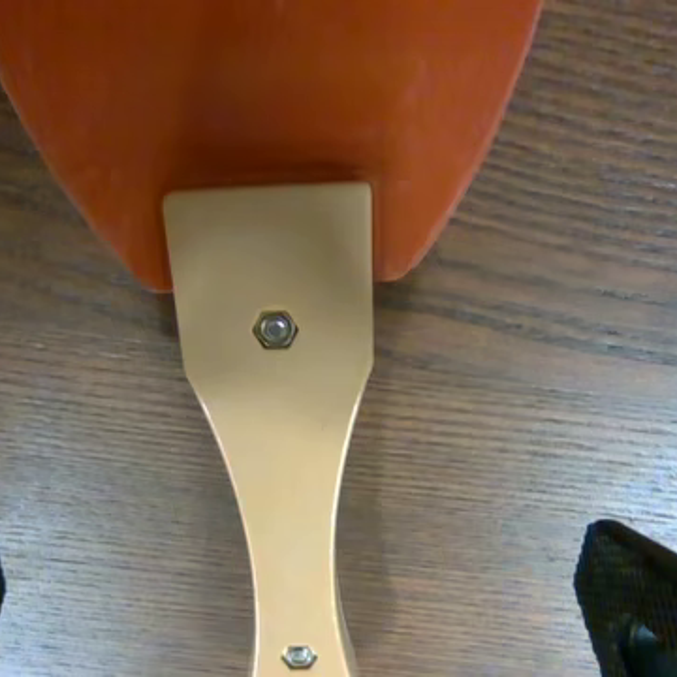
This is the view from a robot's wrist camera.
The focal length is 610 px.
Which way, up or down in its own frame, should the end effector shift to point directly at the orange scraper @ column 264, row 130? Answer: Up.
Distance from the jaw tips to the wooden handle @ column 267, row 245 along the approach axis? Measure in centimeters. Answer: About 2.6 cm.
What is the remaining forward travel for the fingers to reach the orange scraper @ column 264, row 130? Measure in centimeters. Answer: About 3.2 cm.
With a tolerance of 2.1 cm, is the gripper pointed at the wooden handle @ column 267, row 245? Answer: Nope.
